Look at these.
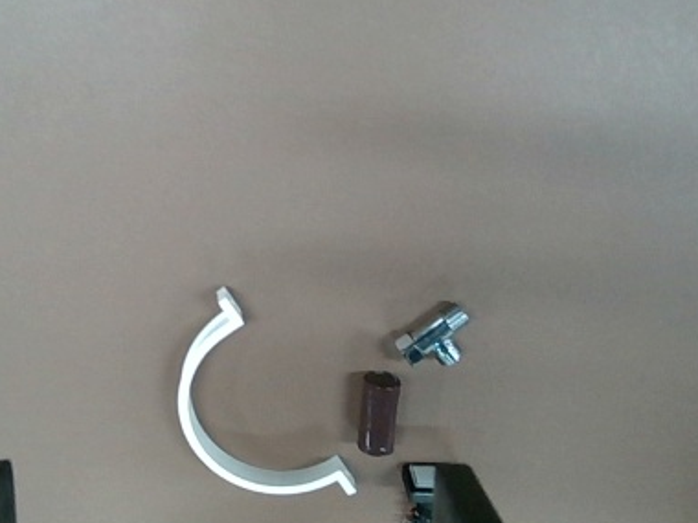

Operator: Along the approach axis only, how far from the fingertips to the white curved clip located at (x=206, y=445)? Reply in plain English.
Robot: For the fingertips to be even with the white curved clip located at (x=206, y=445), the arm must advance 40.0 centimeters.
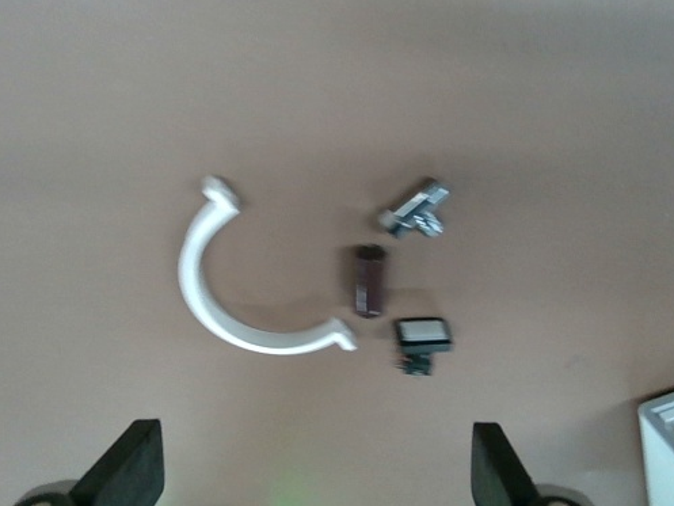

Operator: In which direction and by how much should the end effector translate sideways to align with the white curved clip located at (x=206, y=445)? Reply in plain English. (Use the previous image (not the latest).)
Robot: Laterally, the white curved clip located at (x=206, y=445) lies away from the gripper tips by 4.0 centimeters to the left.
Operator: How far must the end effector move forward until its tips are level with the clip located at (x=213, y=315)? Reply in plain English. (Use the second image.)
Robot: Looking down the gripper's axis, the fingertips are behind the clip located at (x=213, y=315) by 30.6 centimeters.
